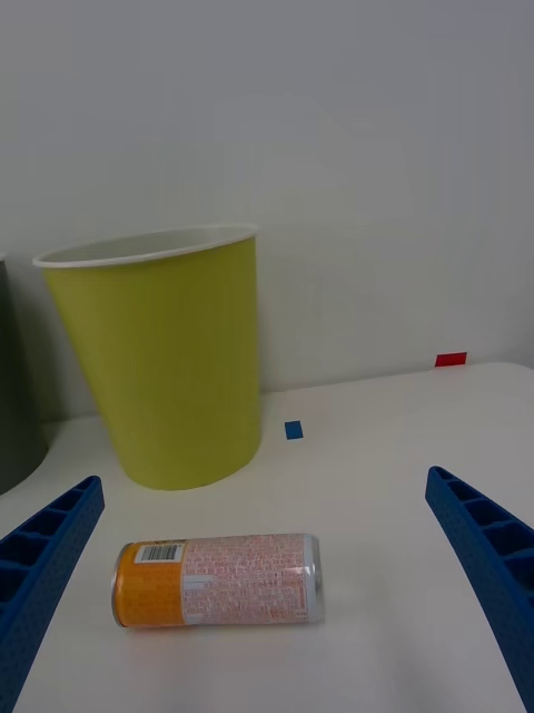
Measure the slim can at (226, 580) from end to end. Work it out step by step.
Physical size ~ 13.2 cm
Opposite edges: (112, 584), (321, 577)
Apparent size = sqrt((321 - 112)**2 + (584 - 577)**2) = 209 px
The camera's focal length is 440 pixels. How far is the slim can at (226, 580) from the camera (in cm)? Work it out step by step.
Distance = focal length * physical size / apparent size = 440 * 13.2 / 209 = 27.8 cm
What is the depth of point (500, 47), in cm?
46.6
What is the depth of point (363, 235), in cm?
52.7
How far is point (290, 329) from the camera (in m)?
0.566
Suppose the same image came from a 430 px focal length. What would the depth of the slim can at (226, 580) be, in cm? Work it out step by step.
Distance = focal length * physical size / apparent size = 430 * 13.2 / 209 = 27.2 cm
